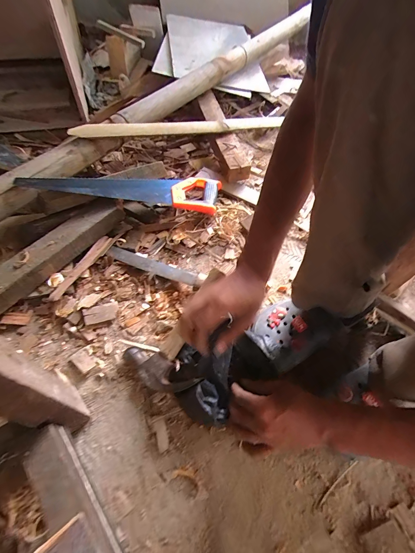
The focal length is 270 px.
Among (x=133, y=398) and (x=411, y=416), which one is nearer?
(x=411, y=416)

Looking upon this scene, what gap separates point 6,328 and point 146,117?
1.928ft

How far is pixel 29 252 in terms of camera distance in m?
0.49

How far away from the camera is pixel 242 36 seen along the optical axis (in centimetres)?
116.5

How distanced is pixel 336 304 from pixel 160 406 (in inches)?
12.12

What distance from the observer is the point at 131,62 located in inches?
38.10

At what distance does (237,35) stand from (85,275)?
1254 mm

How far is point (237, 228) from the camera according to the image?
0.64 metres

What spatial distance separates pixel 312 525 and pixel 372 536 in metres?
0.07

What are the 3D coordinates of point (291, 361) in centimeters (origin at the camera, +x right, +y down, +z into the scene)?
(13.5, 13.6, 42.5)

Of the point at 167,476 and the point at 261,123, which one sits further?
the point at 261,123

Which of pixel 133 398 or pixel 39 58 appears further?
pixel 39 58

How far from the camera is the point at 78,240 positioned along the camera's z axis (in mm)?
521

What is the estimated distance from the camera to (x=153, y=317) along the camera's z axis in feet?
1.64

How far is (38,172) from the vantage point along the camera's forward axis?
53.8 cm

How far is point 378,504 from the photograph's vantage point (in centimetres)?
36.4

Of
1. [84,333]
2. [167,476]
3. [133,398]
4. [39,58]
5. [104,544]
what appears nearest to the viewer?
[104,544]

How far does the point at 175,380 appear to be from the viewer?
17.41 inches

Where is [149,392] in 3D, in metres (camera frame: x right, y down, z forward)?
(-0.094, 0.186, 0.426)

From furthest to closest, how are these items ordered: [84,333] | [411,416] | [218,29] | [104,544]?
[218,29], [84,333], [411,416], [104,544]

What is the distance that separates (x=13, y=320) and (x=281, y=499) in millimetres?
512

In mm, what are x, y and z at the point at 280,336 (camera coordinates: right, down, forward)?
(120, 99, 438)

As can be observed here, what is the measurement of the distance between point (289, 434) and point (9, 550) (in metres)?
0.36
